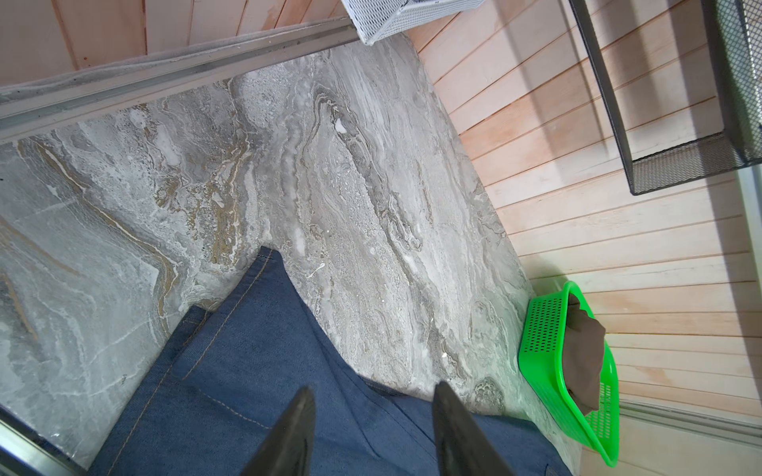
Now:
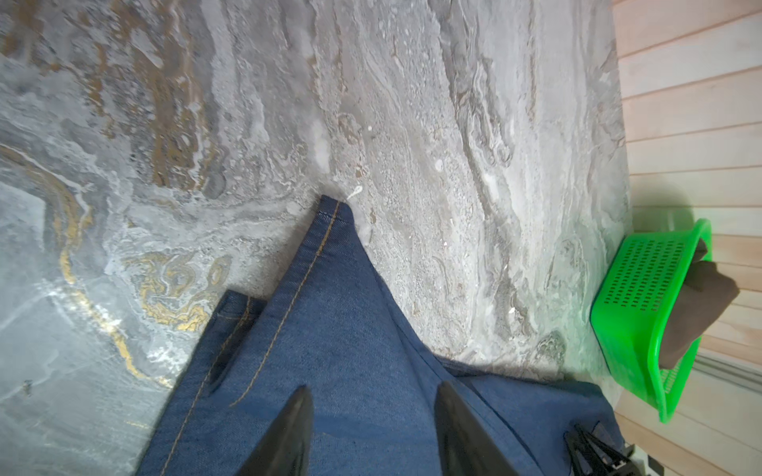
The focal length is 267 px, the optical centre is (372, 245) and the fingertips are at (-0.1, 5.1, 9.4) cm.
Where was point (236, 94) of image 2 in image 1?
[256, 217]
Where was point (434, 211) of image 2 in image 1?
[372, 279]
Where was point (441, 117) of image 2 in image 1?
[371, 224]
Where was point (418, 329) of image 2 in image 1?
[369, 364]
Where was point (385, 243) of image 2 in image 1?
[341, 299]
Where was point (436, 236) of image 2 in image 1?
[375, 295]
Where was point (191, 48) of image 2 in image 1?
[237, 198]
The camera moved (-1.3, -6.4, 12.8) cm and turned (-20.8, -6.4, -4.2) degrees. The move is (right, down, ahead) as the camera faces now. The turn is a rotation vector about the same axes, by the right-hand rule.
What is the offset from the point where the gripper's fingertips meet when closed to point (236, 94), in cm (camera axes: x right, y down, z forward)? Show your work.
In image 1: (256, 217)
Lens distortion: small
Without the rotation = (256, 217) rotated by (20.8, 6.4, 4.2) degrees = (285, 105)
Disparity in x = 285 − 236 = 49 px
Pixels from centre = 285 − 372 = -87 px
Depth = (focal length × move right − pixels from centre × move ahead) ÷ disparity = (267 × (-1.3) − (-87) × 12.8) ÷ 49 = (-347.1 − (-1113.6)) ÷ 49 = 766.5 ÷ 49 = 15.6 cm
Right of the camera ≈ -7.9 cm
Down from the camera ≈ -8.3 cm
Offset = (right, down, depth) − fingertips = (-7.9, -8.3, 15.6) − (-0.1, 5.1, 9.4) = (-7.8, -13.4, 6.2) cm
Would closing now pinch that exact spot? no
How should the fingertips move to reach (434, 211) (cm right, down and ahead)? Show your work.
In image 1: (372, 279)
Lens distortion: small
Without the rotation = (372, 279) rotated by (20.8, 6.4, 4.2) degrees = (404, 182)
Disparity in x = 404 − 434 = -30 px
Pixels from centre = 404 − 372 = 32 px
Depth = (focal length × move right − pixels from centre × move ahead) ÷ disparity = (267 × (-1.3) − 32 × 12.8) ÷ (-30) = (-347.1 − 409.6) ÷ (-30) = -756.7 ÷ (-30) = 25.2 cm
Right of the camera ≈ 5.8 cm
Down from the camera ≈ -3.0 cm
Offset = (right, down, depth) − fingertips = (5.8, -3.0, 25.2) − (-0.1, 5.1, 9.4) = (5.9, -8.1, 15.8) cm
Would closing now pinch that exact spot? no
